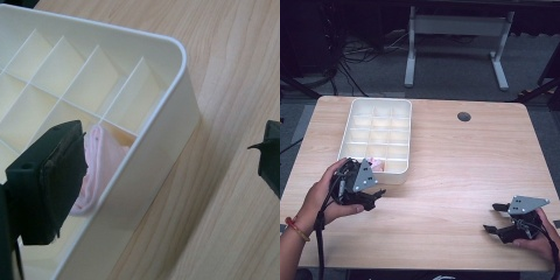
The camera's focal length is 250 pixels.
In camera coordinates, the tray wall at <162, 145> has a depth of 180 mm.
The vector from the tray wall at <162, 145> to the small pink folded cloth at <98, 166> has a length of 49 mm.
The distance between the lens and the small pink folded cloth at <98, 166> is 157 mm.
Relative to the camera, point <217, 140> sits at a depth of 210 mm.
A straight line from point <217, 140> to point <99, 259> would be 129 mm long.
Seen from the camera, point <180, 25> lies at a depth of 281 mm.
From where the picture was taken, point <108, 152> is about 167 mm away.
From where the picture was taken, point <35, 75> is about 272 mm away.
